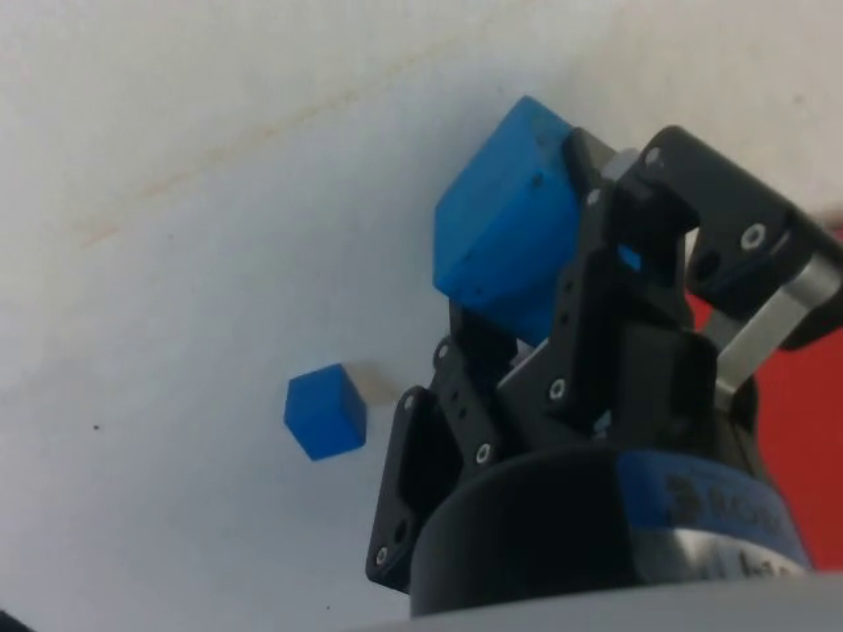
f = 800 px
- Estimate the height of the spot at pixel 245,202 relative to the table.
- 0 mm
